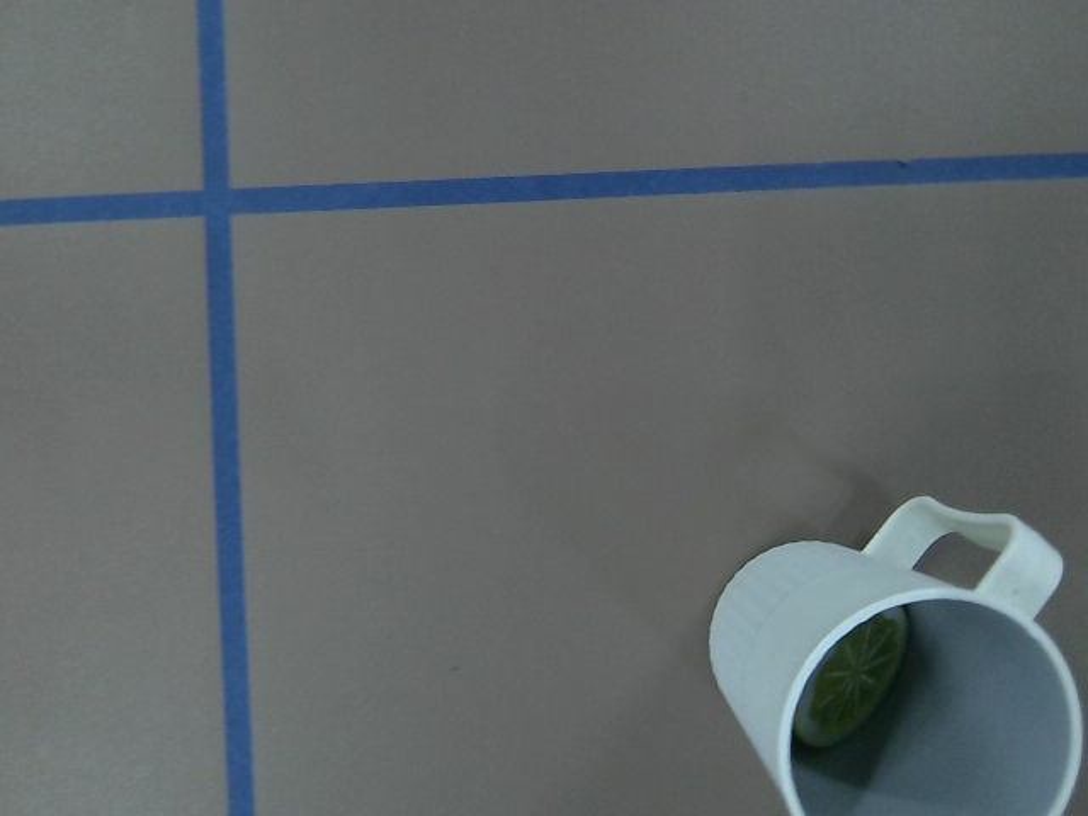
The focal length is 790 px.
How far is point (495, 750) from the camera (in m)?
0.301
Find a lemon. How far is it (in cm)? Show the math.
Pixel: (854, 672)
Endpoints: (812, 746), (894, 612)
Size in the image = √((894 - 812)² + (746 - 612)²) = 157 px
Physical size ≈ 5.6 cm
Distance from the camera = focal length × physical size / size in the image = 790 × 5.6 / 157 = 28.2 cm
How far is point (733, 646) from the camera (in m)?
0.266
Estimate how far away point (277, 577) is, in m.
0.298
